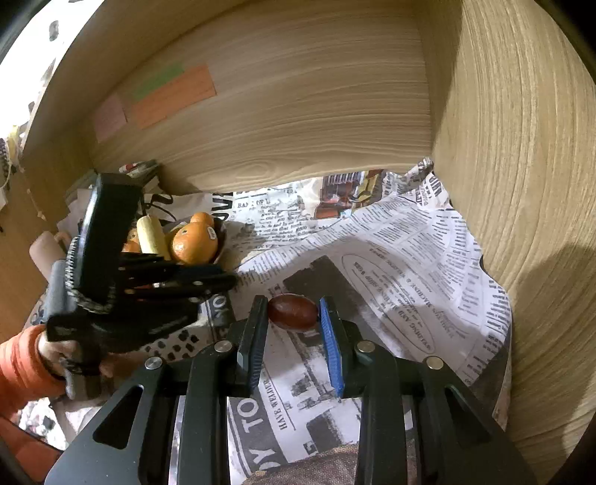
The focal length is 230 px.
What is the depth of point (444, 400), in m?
0.045
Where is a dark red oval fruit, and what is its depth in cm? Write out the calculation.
Position in the image: (290, 312)
Endpoints: (291, 330), (294, 294)
Size in pixels = sqrt((294 - 291)^2 + (330 - 294)^2) = 36 px
True size: about 1.9 cm
Distance = focal length * true size / size in pixels = 230 * 1.9 / 36 = 12.1 cm
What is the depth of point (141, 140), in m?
0.373
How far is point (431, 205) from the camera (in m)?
0.269
